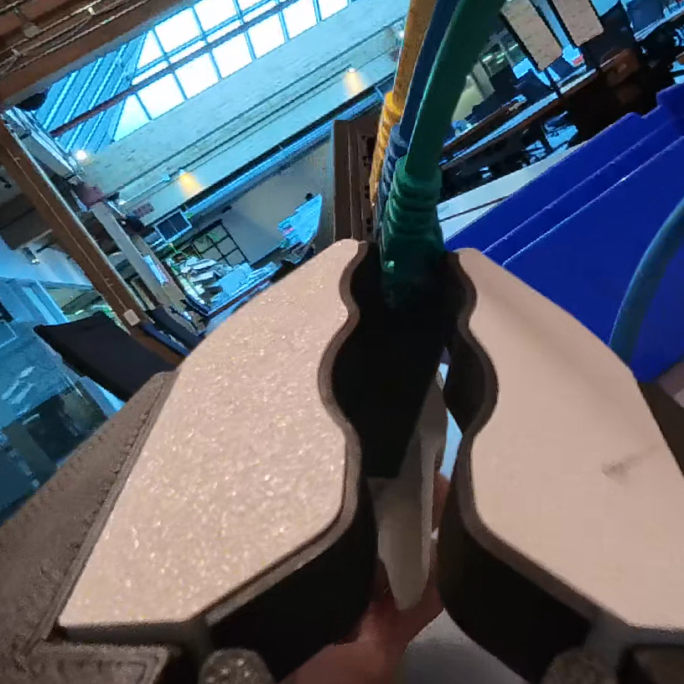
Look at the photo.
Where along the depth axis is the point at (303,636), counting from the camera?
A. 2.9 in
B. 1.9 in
A. 2.9 in
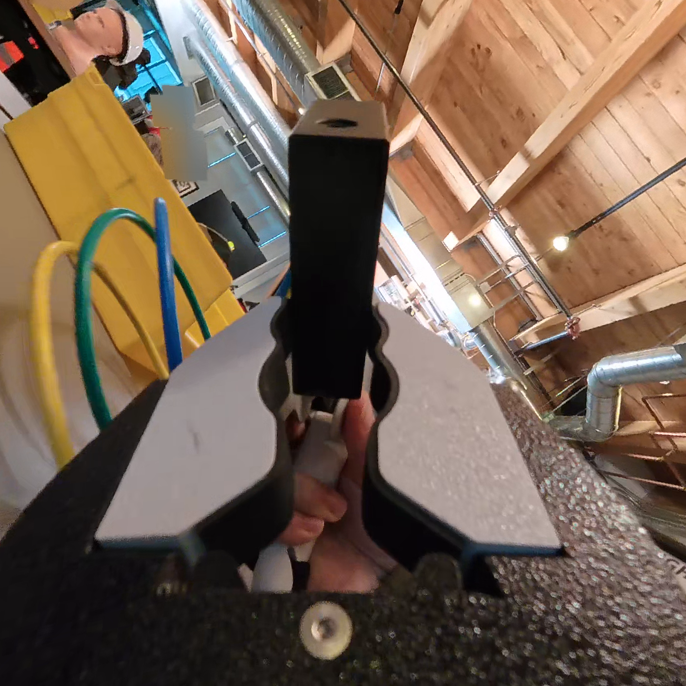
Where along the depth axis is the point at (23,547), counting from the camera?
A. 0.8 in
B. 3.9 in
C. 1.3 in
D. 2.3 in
D. 2.3 in
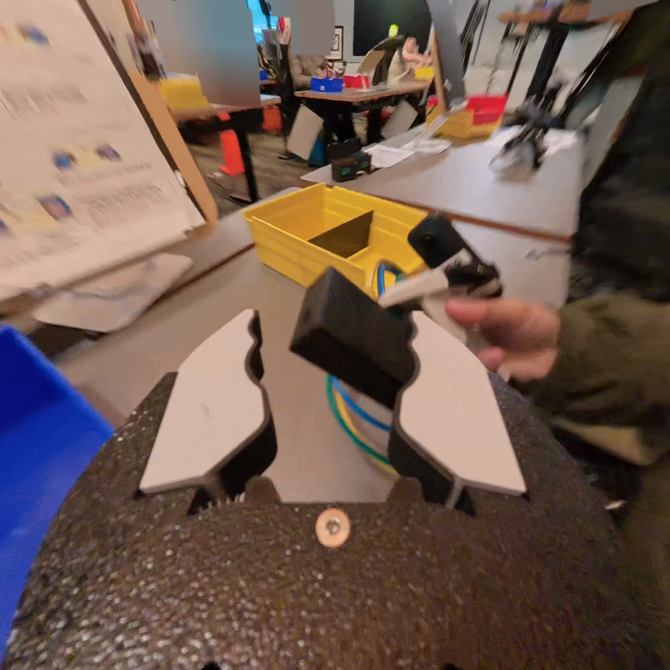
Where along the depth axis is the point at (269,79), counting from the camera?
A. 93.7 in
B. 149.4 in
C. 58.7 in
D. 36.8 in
B. 149.4 in
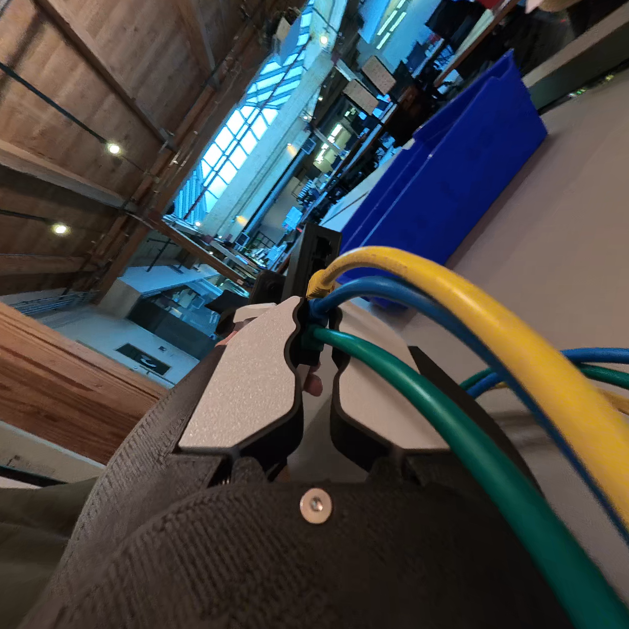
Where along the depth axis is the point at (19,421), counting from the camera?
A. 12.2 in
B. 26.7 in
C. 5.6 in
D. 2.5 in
B. 26.7 in
